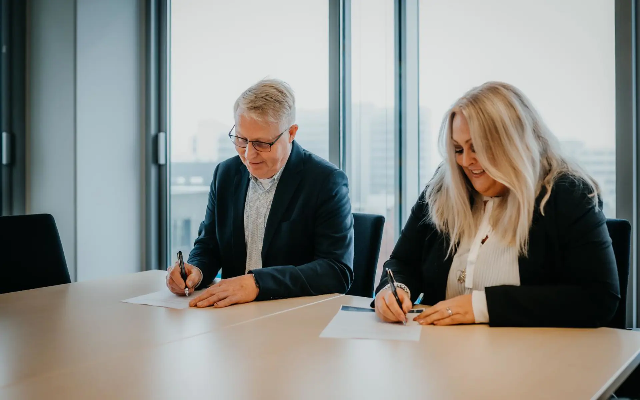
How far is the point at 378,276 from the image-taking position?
9.38ft

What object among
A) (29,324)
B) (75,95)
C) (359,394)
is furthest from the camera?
(75,95)

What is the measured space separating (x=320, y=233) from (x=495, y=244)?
62 cm

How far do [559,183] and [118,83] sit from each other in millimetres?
2891

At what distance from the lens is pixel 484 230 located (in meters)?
1.57

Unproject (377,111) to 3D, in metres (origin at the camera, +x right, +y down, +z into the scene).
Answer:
(0.31, -0.47, 2.81)

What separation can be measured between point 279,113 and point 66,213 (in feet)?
6.53

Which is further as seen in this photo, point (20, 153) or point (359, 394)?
point (20, 153)

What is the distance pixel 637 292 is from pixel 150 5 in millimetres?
3289

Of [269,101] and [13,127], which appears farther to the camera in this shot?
[13,127]

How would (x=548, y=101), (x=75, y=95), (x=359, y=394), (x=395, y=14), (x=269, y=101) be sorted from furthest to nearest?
(x=75, y=95), (x=395, y=14), (x=548, y=101), (x=269, y=101), (x=359, y=394)

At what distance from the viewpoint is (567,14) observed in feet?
7.21

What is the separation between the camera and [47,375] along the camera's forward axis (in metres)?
0.99

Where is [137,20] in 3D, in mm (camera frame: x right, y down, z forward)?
(-1237, -1222, 3562)

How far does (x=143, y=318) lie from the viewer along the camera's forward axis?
1.41m

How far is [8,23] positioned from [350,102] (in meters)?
2.24

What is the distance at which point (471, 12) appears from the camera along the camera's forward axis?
249 cm

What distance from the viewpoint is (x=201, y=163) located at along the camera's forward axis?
139 inches

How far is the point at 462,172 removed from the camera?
1651mm

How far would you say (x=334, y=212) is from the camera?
1885 mm

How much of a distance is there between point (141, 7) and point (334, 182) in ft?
7.88

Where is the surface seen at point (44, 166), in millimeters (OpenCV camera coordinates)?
(-1740, -214, 3316)
